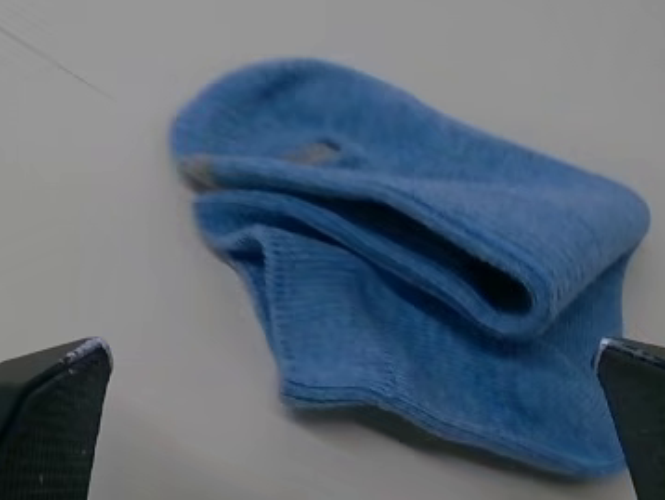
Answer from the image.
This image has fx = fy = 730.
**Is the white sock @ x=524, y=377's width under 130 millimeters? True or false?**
I'd need a view that shows the white sock, and this one doesn't.

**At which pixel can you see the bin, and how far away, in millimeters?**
The camera can't see the bin from here.

**narrower than 49 millimeters, the crumpled light blue sock @ x=417, y=257? True or false?**
False.

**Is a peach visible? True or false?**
False.

